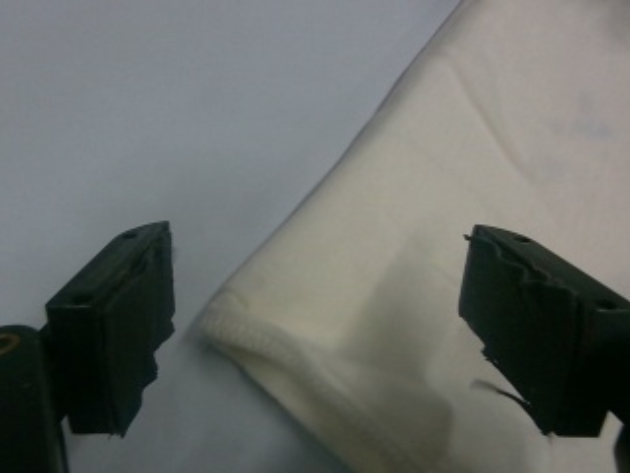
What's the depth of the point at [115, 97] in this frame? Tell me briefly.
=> 14.7 cm.
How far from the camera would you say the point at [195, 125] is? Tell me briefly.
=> 14.6 cm.
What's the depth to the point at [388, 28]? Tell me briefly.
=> 18.3 cm, roughly.
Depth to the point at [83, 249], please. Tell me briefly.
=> Its depth is about 11.9 cm.
